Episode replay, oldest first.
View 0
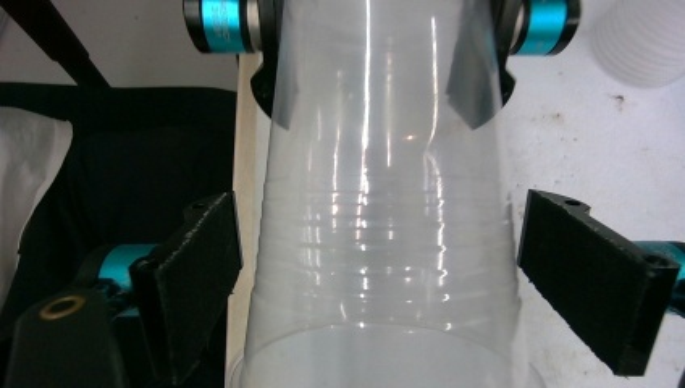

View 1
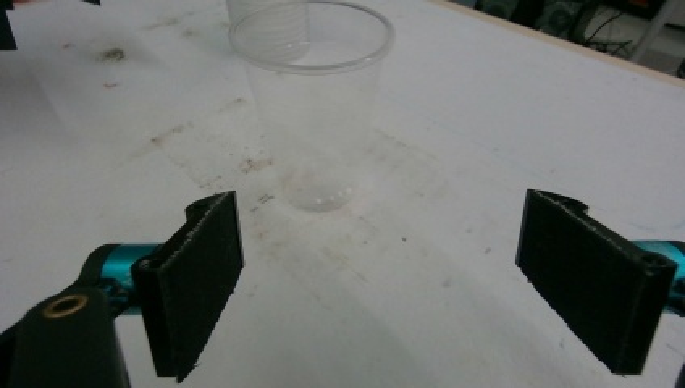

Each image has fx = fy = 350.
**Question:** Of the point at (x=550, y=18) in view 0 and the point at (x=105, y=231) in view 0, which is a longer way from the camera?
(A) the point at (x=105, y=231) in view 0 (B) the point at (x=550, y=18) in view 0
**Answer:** (A) the point at (x=105, y=231) in view 0

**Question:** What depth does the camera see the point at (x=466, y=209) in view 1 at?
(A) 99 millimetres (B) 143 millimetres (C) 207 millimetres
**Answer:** (C) 207 millimetres

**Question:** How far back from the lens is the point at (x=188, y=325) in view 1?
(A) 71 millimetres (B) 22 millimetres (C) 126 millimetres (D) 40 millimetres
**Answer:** (A) 71 millimetres

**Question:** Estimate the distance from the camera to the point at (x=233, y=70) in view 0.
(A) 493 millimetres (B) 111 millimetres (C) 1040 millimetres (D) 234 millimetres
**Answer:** (C) 1040 millimetres

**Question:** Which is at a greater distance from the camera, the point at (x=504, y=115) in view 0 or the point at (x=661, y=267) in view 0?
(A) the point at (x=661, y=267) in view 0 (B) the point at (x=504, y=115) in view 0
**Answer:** (B) the point at (x=504, y=115) in view 0

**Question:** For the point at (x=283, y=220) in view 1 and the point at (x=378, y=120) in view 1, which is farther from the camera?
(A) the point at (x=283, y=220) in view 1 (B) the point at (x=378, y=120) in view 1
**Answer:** (B) the point at (x=378, y=120) in view 1

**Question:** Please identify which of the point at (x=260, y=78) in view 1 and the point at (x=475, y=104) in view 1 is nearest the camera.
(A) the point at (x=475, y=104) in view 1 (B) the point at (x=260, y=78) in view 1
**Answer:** (B) the point at (x=260, y=78) in view 1

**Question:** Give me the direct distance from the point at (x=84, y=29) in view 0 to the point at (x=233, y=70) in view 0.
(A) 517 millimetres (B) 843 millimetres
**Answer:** (A) 517 millimetres

